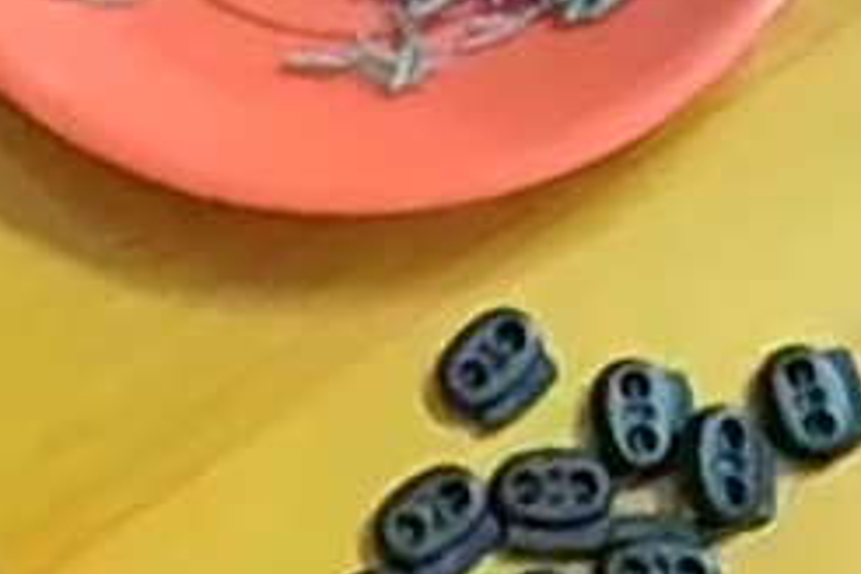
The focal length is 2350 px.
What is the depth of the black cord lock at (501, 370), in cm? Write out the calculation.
Opposite edges: (439, 409), (543, 332)
Physical span ≈ 2.4 cm
Span in the image = √((543 − 439)² + (409 − 332)²) = 129 px
Distance from the camera = focal length × physical span ÷ span in the image = 2350 × 2.4 ÷ 129 = 43.7 cm
